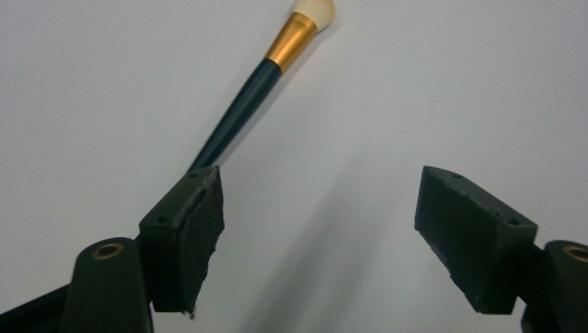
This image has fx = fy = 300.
Looking through the camera, the brush at pixel column 260, row 79 is about 200mm away.
The distance between the lens and the spot at column 164, row 58 is 226mm.
The camera's distance to the spot at column 196, row 310 comes out to 158mm.
From the viewpoint of this photo, the spot at column 352, row 29 is 230mm away.
The spot at column 272, row 89 lies at roughly 211mm from the camera.
